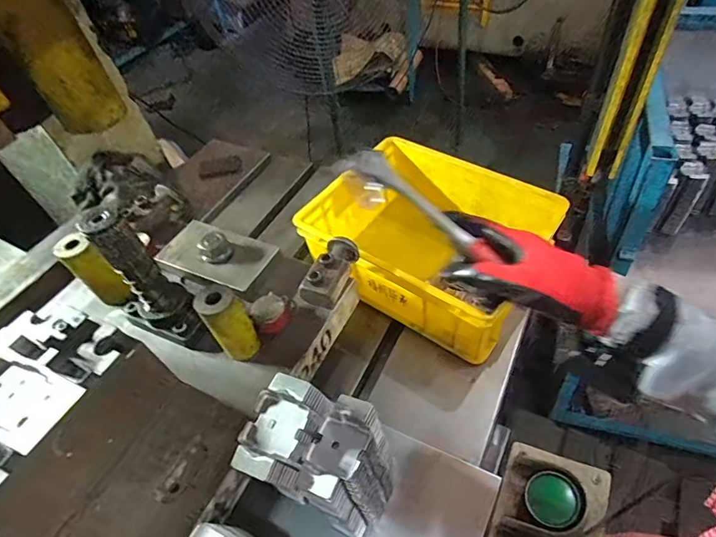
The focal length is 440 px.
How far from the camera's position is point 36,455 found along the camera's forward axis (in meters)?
0.401

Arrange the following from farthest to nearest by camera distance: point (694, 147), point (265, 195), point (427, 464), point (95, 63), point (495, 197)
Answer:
point (694, 147) → point (265, 195) → point (495, 197) → point (427, 464) → point (95, 63)

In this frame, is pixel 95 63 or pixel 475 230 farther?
pixel 475 230

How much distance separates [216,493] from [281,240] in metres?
0.639

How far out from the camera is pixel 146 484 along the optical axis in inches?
17.99

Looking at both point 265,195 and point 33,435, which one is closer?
point 33,435

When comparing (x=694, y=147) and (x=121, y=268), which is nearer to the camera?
(x=121, y=268)

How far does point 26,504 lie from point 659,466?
27.05 inches

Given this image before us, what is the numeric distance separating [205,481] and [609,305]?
40.3cm

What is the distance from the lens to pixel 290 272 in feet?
2.035

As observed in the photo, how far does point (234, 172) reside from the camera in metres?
1.030

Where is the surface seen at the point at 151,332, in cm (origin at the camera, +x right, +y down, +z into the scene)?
(-24.9, 7.8, 57.1)

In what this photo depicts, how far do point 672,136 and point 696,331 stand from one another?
1.024 metres

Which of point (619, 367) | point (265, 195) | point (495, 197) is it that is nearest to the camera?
point (619, 367)

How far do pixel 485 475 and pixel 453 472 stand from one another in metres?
0.039

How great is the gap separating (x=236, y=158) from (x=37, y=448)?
0.780 metres

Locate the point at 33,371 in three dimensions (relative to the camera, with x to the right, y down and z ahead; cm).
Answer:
(-30.1, 9.7, 45.2)

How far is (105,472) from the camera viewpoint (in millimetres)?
464

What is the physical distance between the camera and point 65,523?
431 mm

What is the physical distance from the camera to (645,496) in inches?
21.62

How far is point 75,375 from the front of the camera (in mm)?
428

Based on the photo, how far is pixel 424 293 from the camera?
573mm

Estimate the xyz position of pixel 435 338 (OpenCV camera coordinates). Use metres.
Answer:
(0.117, 0.103, 0.647)
